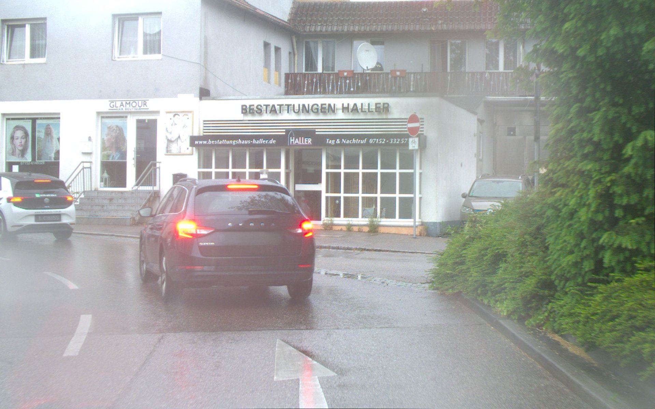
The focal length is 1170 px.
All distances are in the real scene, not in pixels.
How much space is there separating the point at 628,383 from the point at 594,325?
63 cm

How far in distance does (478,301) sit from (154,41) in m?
23.5

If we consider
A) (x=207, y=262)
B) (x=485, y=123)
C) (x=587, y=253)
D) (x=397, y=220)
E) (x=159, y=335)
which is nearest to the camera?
(x=587, y=253)

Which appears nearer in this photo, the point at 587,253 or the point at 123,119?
the point at 587,253

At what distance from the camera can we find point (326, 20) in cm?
4291

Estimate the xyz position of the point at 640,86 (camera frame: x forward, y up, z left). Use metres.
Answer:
(8.83, 0.86, -2.38)

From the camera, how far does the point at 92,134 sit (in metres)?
35.2

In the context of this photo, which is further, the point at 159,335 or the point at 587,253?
the point at 159,335

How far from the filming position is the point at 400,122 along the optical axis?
3255 centimetres

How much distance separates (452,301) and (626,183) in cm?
570

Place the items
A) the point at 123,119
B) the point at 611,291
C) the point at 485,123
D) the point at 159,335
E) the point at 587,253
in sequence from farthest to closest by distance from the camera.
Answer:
the point at 485,123, the point at 123,119, the point at 159,335, the point at 587,253, the point at 611,291

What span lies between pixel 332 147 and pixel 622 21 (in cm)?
2430

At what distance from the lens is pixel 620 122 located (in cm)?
817

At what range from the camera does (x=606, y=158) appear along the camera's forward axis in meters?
8.76

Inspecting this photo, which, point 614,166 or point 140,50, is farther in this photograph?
point 140,50

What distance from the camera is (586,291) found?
9079 millimetres

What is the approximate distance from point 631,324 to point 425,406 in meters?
1.48

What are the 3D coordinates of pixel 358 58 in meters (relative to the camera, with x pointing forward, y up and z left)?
(42.77, 5.18, -1.19)

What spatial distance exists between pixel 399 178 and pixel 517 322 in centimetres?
2146

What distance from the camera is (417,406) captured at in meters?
7.80

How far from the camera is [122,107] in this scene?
34.9 meters

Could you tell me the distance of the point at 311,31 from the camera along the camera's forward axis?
42.5m

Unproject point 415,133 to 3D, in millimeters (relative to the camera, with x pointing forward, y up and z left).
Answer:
(32095, 1833, -2458)
